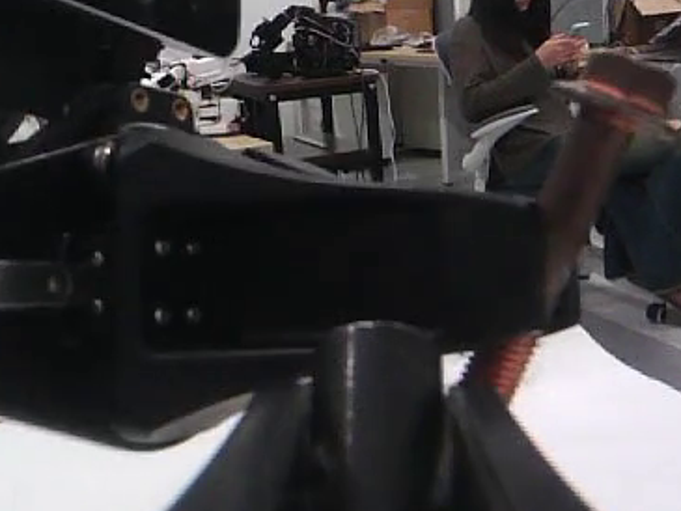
Prompt: From point (469, 55), how far is point (430, 299)? In cm, please. Round it.
Response: Roughly 301 cm.

Prompt: From point (657, 489), how far is point (68, 506)? In cm, please. Round it.
Response: Roughly 36 cm.

Prompt: From point (340, 79), how far is point (254, 334)? In cm, please. Round it.
Response: Roughly 208 cm.

Prompt: Along the viewing direction, how far away is point (68, 506)? In cm, please. Round it.
Response: Roughly 59 cm.

Prompt: Could you check which is nearer to the camera, point (657, 489) or point (430, 299)?
Response: Point (430, 299).

Prompt: Looking at this photo, what's the depth of point (469, 55)? In cm, please. Round it.
Response: Roughly 305 cm.

